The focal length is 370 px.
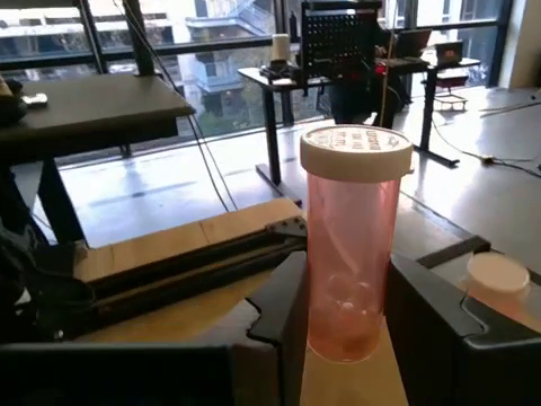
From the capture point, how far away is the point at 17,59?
294.1 centimetres

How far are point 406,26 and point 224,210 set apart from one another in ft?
10.261

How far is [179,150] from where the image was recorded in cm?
349.6

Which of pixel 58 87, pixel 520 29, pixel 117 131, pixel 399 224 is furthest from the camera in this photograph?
pixel 520 29

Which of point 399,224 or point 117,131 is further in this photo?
point 399,224

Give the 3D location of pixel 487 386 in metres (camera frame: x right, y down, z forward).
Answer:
(0.032, 0.027, 0.050)

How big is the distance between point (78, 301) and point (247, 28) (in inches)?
136.58

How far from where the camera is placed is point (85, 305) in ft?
1.465

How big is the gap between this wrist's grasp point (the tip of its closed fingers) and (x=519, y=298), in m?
0.097

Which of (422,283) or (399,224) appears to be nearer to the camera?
(422,283)

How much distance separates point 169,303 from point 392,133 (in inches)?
16.94

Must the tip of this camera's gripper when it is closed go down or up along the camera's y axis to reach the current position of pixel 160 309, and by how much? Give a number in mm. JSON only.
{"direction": "down", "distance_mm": 110}

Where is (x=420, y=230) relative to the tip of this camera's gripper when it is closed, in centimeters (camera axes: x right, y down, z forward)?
(83.1, 13.8, 189.4)

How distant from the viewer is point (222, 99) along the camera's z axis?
3.625m

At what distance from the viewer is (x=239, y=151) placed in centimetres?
338.3

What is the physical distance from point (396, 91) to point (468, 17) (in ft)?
8.226

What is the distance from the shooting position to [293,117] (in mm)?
3721

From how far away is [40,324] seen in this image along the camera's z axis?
1.384ft

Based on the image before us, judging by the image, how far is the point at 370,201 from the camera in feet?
0.272

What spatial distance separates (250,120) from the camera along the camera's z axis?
3.774 meters

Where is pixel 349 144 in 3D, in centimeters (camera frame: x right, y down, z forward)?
(1.9, -1.3, 8.4)

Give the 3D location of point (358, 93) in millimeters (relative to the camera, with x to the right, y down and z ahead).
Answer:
(612, -756, 2476)

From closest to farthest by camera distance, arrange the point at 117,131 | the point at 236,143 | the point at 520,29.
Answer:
the point at 117,131 < the point at 236,143 < the point at 520,29

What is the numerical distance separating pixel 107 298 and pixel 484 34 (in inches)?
204.00

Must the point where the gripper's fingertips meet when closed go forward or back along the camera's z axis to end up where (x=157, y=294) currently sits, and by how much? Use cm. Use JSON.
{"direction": "forward", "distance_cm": 36.0}

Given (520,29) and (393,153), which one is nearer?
(393,153)

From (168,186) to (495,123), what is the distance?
3083mm
